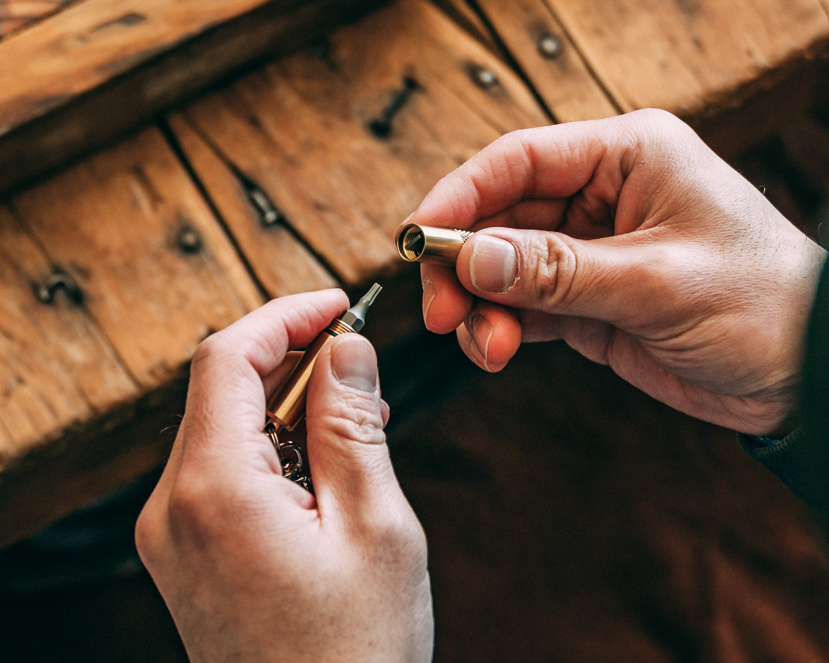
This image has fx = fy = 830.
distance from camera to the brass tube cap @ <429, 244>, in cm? approximately 22.9 centimetres
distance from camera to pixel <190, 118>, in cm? approximately 27.7 centimetres
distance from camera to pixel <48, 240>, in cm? approximately 26.7 centimetres
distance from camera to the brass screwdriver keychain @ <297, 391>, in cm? approximately 23.0 centimetres
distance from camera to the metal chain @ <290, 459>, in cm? approximately 24.5 centimetres
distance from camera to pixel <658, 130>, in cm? approximately 24.6 centimetres
